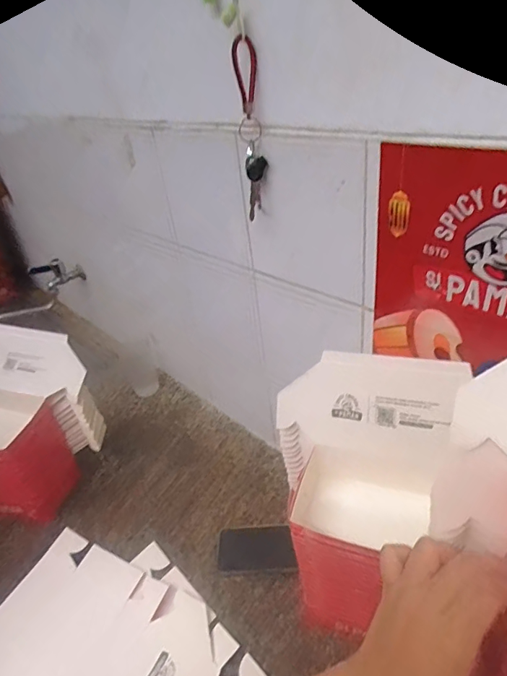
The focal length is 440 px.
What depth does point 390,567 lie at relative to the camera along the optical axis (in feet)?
1.212

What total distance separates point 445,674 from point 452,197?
15.08 inches

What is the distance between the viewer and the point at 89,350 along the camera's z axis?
1299mm

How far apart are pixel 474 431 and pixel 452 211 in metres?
0.212

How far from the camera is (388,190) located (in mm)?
465

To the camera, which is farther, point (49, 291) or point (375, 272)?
point (49, 291)

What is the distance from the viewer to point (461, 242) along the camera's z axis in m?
0.434

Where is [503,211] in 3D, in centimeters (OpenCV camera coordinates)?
(22.1, -11.2, 39.2)

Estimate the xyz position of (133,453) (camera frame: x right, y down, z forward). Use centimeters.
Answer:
(-25.3, 24.4, 93.4)

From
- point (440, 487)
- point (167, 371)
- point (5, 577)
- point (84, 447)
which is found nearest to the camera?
point (440, 487)

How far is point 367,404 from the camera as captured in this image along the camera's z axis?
21.33 inches

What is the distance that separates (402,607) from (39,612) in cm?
58.2

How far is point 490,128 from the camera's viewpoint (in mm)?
623

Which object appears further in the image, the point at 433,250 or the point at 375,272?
the point at 375,272

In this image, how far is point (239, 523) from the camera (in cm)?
77.6

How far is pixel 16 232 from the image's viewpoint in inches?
62.70

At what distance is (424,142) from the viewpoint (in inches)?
16.22

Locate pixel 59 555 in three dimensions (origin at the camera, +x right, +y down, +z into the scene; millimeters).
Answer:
(-317, 355, 725)

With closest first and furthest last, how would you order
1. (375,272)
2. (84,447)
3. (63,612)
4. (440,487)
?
(440,487) → (375,272) → (63,612) → (84,447)

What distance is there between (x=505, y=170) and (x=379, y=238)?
0.146m

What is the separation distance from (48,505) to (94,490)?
0.272 ft

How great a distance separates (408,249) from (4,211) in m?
1.428
